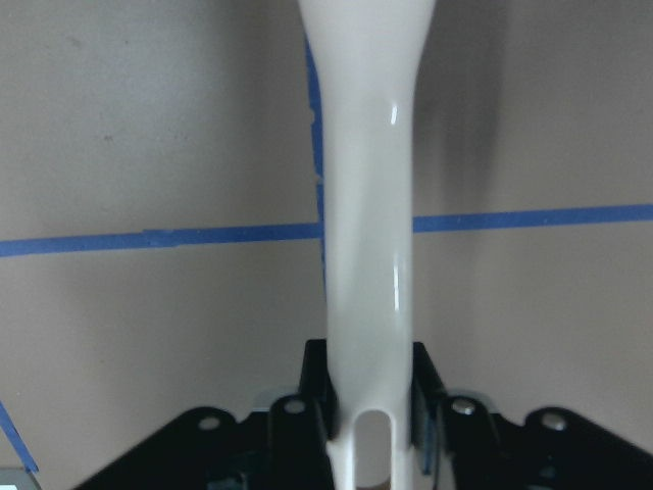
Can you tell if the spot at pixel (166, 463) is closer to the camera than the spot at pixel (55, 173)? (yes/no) Yes
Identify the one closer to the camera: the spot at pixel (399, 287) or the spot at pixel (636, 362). The spot at pixel (399, 287)
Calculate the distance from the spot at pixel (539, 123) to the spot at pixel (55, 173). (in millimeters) About 248mm
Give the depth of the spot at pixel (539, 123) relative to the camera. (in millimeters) About 236mm
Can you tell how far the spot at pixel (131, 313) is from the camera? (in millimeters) About 291mm
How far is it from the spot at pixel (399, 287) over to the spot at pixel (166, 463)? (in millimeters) About 68mm
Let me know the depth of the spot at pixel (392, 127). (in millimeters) About 122mm
